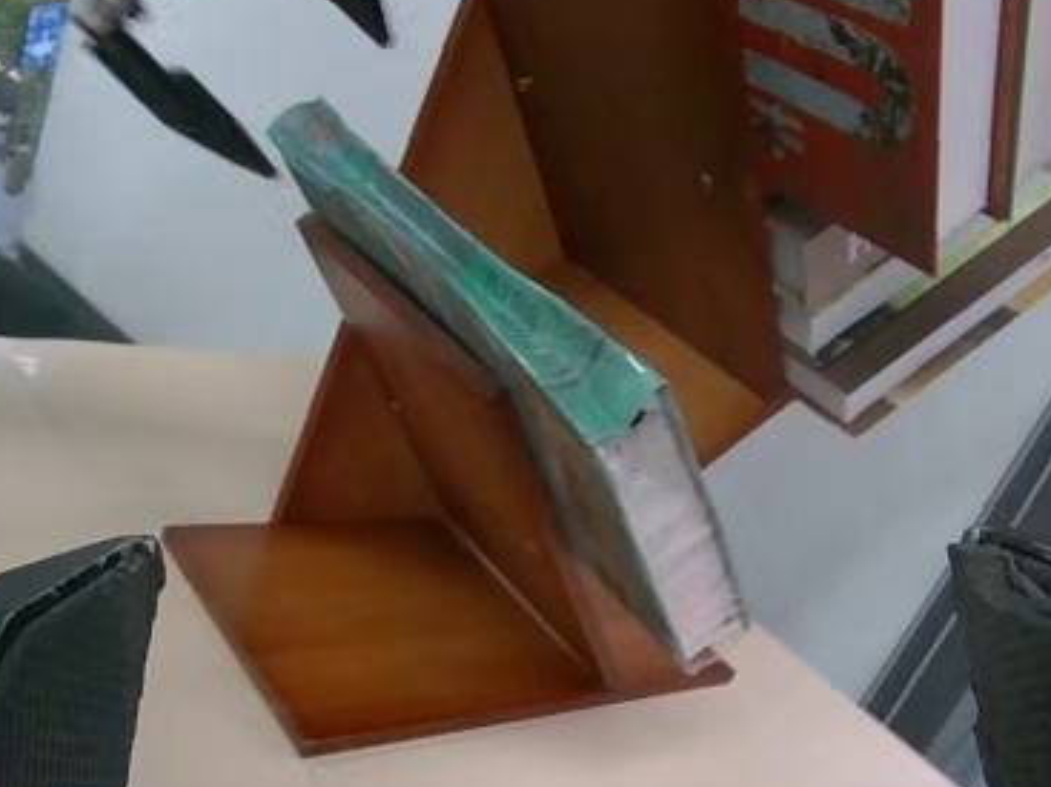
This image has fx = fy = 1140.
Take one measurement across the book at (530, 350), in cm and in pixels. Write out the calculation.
Actual size ~ 21.7 cm
Endpoints: (386, 161), (741, 625)
Size in the image = sqrt((741 - 386)**2 + (625 - 161)**2) = 584 px
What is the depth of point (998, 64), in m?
0.35
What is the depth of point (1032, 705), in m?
0.09
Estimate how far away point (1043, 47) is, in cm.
35.4
